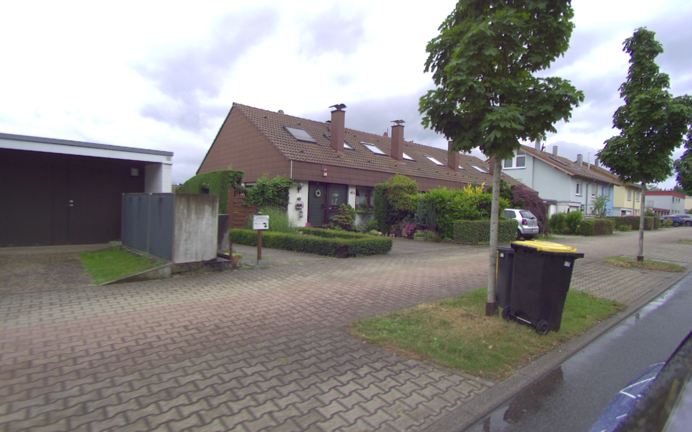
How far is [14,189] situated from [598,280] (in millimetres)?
13161

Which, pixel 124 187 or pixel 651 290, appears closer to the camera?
pixel 651 290

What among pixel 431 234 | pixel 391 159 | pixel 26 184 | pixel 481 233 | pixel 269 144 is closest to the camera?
pixel 26 184

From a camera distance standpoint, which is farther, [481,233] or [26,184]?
[481,233]

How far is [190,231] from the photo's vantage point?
6595 millimetres

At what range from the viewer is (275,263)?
25.5 ft

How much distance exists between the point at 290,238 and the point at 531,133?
7264mm

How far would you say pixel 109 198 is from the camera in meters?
9.57

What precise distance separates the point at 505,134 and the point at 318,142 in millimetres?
14377

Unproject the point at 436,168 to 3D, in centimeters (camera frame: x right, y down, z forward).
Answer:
(577, -291, 2316)

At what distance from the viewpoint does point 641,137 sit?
10.2 meters

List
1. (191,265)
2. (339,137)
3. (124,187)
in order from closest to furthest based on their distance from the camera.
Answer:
(191,265) < (124,187) < (339,137)

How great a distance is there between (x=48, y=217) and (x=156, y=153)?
9.52 feet

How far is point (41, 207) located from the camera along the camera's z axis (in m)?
8.66

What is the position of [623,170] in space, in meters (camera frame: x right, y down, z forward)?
(7.99, -1.26, 10.57)

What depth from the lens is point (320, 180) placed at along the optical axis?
1605 cm

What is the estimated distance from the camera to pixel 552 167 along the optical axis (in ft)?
122

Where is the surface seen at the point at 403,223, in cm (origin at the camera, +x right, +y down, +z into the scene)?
(251, 30, 1578)

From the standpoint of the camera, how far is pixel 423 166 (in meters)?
22.4

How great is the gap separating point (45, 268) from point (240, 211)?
728cm

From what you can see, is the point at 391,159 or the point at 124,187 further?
the point at 391,159

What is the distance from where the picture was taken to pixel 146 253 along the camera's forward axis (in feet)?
24.7

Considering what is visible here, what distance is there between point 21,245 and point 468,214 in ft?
44.4
